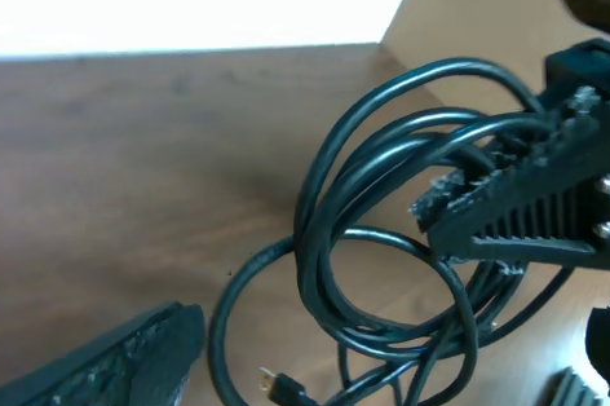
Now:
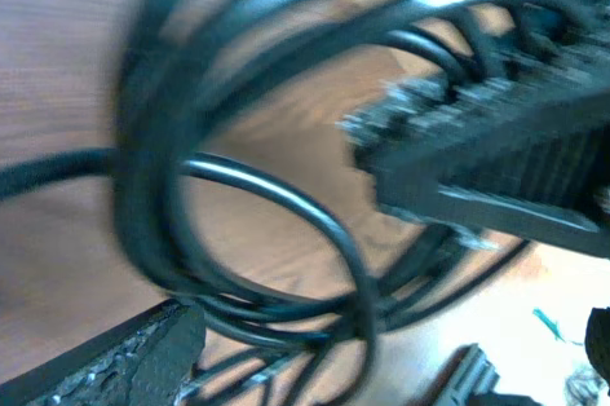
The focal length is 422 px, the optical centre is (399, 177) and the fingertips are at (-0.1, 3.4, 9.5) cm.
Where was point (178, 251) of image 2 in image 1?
[329, 299]
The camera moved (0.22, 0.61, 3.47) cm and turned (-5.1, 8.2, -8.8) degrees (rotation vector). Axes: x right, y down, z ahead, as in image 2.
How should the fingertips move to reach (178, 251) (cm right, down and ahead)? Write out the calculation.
In image 1: (329, 299)
Lens distortion: small
Corrected for the turn = (329, 299) rotated by (5.1, -8.2, 8.8) degrees = (252, 246)
Shift in x = 252 - 178 = 74 px
Pixels from centre = 252 - 399 = -147 px
Depth = (focal length * move right - pixels from centre * move ahead) / shift = (422 * 0.22 - (-147) * 3.47) / 74 = (92.84 - (-510.09)) / 74 = 602.93 / 74 = 8.1 cm
Right of the camera = (x - centre x) * depth / focal length = (178 - 399) * 8.1 / 422 = -4.2 cm
Down from the camera = (y - centre y) * depth / focal length = (251 - 177) * 8.1 / 422 = 1.4 cm
Offset = (right, down, depth) - fingertips = (-4.2, 1.4, 8.1) - (-0.1, 3.4, 9.5) = (-4.1, -2.0, -1.4) cm
Between the fingers? no
